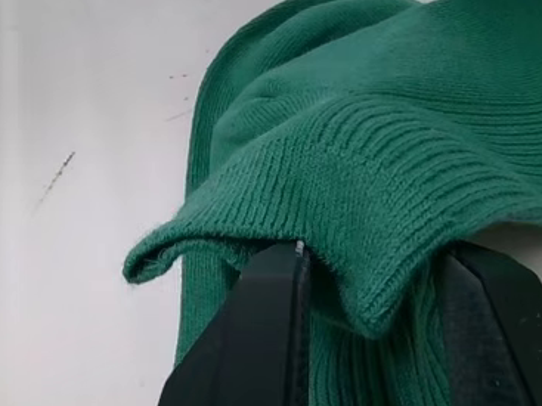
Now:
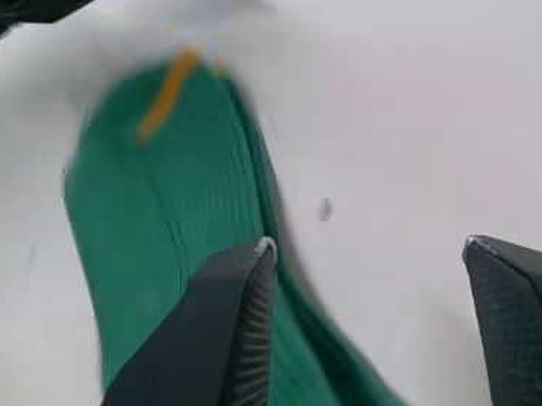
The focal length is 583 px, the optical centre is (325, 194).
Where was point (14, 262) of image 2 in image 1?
[29, 162]
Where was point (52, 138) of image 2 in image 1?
[131, 2]
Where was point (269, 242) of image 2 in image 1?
on the gripper
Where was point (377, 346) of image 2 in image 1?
out of view
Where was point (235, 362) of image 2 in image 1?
on the gripper
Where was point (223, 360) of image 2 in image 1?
on the gripper
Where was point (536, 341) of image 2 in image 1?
on the gripper
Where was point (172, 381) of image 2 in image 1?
on the gripper
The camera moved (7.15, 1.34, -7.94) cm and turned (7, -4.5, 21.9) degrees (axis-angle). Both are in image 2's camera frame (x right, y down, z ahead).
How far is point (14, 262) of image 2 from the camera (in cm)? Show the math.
Same point in image 1: (29, 162)
Lens distortion: small
Without the rotation = (29, 162) rotated by (-7, 4.5, -21.9) degrees = (103, 333)
Parallax in x = 103 - 14 = 89 px
Pixels from centre = 103 - 325 = -222 px
Depth = (focal length · move right - pixels from centre · move ahead) / parallax = (583 · 7.15 - (-222) · (-7.94)) / 89 = (4168.45 - 1762.68) / 89 = 2405.77 / 89 = 27.0 cm
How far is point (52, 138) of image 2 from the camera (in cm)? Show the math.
Same point in image 1: (131, 2)
Lens distortion: small
Without the rotation = (131, 2) rotated by (-7, 4.5, -21.9) degrees = (142, 153)
Parallax in x = 142 - 52 = 90 px
Pixels from centre = 142 - 325 = -183 px
Depth = (focal length · move right - pixels from centre · move ahead) / parallax = (583 · 7.15 - (-183) · (-7.94)) / 90 = (4168.45 - 1453.02) / 90 = 2715.43 / 90 = 30.2 cm
